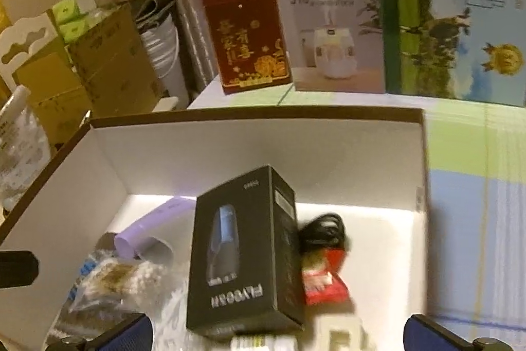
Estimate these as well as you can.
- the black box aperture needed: 9 cm.
